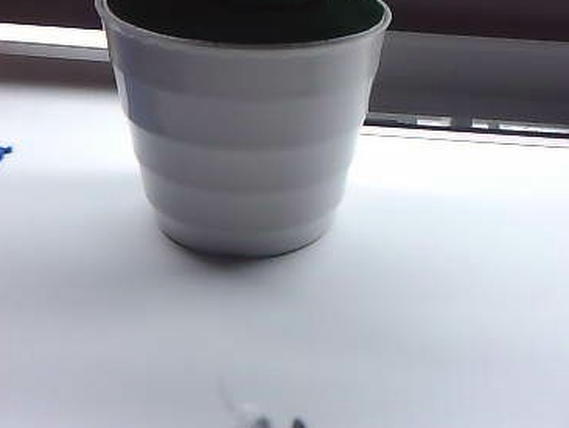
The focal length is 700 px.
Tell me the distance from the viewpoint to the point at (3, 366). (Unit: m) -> 0.329 m
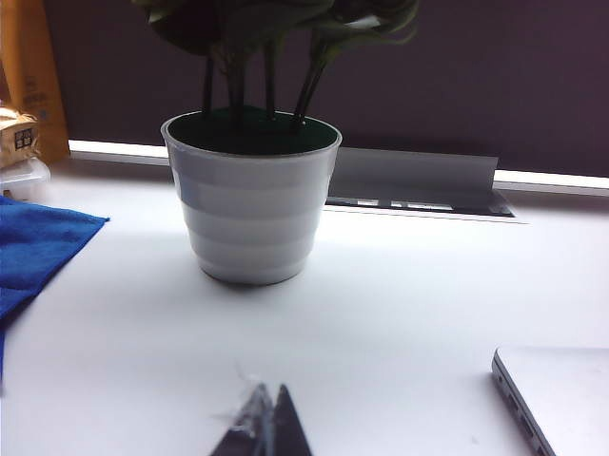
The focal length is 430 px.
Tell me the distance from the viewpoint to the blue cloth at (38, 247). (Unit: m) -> 0.425 m
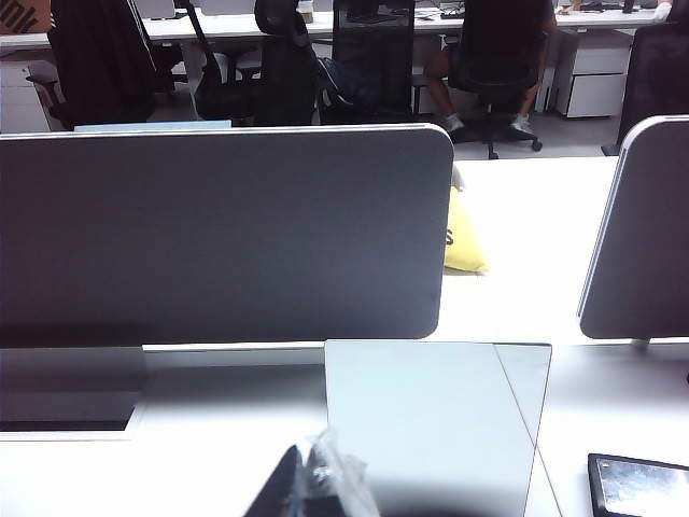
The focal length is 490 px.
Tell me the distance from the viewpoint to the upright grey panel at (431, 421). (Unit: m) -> 0.457 m
